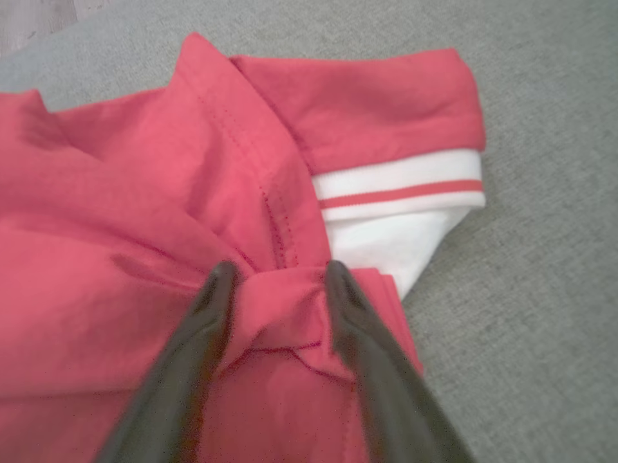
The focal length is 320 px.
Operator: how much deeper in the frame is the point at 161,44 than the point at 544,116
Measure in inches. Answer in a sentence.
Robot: Along the optical axis, the point at 161,44 is offset behind the point at 544,116 by 1.5 inches.
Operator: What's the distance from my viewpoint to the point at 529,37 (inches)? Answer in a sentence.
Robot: Looking through the camera, the point at 529,37 is about 6.0 inches away.
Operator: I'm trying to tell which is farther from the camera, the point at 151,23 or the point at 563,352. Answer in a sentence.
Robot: Ranking the point at 151,23 and the point at 563,352 by depth, the farther comes out as the point at 151,23.
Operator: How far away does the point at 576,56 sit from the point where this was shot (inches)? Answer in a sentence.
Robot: As far as I can tell, the point at 576,56 is 5.7 inches from the camera.
